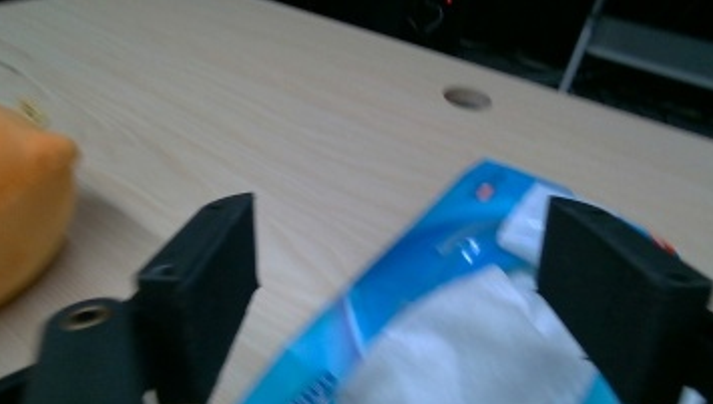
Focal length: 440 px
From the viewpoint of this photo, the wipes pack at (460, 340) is 6.0 in away.
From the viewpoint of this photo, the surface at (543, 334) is 6.0 in away.
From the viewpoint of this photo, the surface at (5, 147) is 7.5 in away.
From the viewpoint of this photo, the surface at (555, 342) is 5.9 in away.
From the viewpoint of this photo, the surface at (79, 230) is 10.3 in away.
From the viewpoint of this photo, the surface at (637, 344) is 2.7 in away.
